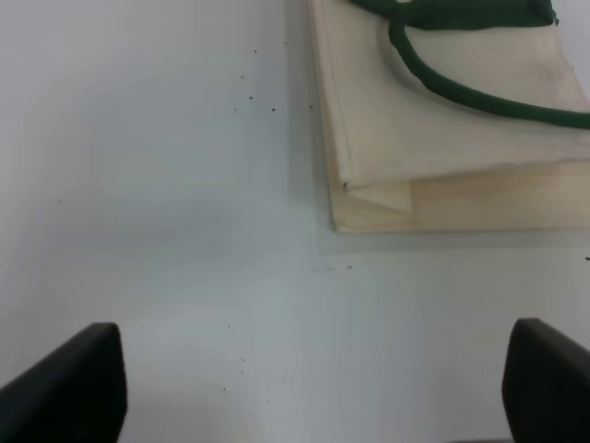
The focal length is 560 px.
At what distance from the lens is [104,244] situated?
0.411 meters

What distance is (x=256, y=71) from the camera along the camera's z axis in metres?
0.514

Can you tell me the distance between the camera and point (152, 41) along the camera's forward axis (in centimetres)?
52.6

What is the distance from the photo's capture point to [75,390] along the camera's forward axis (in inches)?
3.90

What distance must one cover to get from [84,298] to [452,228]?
0.272m

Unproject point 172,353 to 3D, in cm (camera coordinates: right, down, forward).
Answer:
(-8.4, 8.4, 37.1)

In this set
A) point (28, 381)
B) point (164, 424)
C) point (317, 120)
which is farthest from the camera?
point (317, 120)

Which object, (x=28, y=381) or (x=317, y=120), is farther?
(x=317, y=120)

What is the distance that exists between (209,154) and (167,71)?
0.103 m

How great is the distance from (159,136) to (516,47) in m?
0.324

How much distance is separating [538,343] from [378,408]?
0.880ft

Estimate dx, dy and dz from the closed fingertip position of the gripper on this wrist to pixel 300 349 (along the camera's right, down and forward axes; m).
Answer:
(-0.003, 0.053, 0.253)

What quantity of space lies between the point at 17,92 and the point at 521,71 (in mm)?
432

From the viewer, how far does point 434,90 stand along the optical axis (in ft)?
1.501

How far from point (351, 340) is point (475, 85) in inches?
9.58

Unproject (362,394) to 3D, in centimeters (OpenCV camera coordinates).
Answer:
(4.0, 10.9, 36.3)

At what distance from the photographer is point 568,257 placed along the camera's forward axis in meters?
0.428

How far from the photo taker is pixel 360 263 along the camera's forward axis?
0.414m

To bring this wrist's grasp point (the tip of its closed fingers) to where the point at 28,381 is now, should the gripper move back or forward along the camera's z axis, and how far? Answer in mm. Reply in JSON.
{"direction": "back", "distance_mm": 29}

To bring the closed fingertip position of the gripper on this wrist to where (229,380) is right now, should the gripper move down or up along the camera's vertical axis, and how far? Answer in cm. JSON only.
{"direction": "down", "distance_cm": 7.0}

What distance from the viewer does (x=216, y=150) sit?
1.516 ft

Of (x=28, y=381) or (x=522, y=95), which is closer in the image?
(x=28, y=381)

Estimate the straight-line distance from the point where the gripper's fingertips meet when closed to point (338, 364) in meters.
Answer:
0.258

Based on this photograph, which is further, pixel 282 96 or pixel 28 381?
pixel 282 96

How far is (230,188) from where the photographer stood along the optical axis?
443 millimetres

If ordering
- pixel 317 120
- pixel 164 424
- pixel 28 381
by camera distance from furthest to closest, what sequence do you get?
1. pixel 317 120
2. pixel 164 424
3. pixel 28 381

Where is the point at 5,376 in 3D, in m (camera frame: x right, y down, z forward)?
(-0.186, 0.095, 0.357)
